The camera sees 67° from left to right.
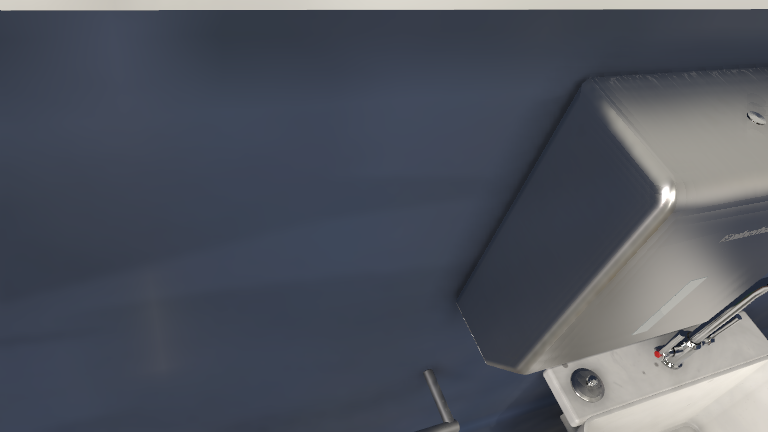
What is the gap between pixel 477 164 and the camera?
1.684 ft

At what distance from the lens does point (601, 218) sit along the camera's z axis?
18.25 inches

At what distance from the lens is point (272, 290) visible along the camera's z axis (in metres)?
0.556

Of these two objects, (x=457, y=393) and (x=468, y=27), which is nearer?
(x=468, y=27)

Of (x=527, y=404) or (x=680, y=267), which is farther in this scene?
(x=527, y=404)

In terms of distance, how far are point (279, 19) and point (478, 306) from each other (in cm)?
42.5

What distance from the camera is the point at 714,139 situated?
45.1 cm

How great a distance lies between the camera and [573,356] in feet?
2.020

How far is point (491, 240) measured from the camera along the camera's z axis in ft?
2.037

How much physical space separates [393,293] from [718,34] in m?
0.396

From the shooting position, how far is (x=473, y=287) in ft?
2.175

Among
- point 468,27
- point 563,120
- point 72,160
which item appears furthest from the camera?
point 563,120

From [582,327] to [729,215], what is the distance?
0.535 ft

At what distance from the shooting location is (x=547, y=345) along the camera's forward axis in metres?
0.561

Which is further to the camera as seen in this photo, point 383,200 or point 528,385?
point 528,385

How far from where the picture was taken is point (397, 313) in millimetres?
695

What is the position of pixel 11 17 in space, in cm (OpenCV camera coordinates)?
(-18.0, -9.6, 28.0)

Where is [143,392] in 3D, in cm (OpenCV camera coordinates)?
(-25.8, 19.0, 62.4)

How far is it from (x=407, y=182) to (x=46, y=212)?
10.61 inches

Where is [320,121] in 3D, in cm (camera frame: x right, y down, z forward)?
(-4.4, -6.6, 40.6)

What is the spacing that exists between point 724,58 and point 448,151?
0.269m

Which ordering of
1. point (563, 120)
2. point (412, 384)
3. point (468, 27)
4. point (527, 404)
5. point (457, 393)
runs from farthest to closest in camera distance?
point (527, 404), point (457, 393), point (412, 384), point (563, 120), point (468, 27)

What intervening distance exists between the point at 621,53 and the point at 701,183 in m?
0.123
